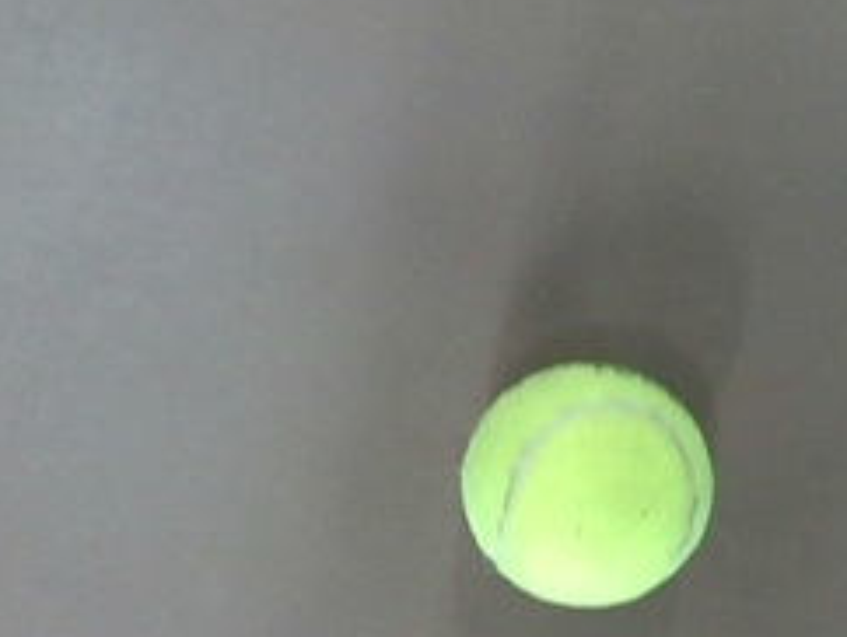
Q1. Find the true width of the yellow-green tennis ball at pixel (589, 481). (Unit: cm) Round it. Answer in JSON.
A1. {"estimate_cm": 6}

